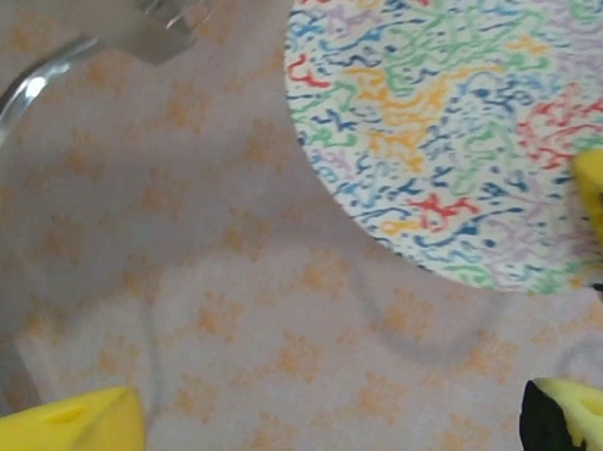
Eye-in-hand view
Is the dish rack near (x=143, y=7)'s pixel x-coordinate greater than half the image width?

No

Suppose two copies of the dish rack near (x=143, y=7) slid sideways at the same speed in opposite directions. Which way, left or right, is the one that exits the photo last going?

Right

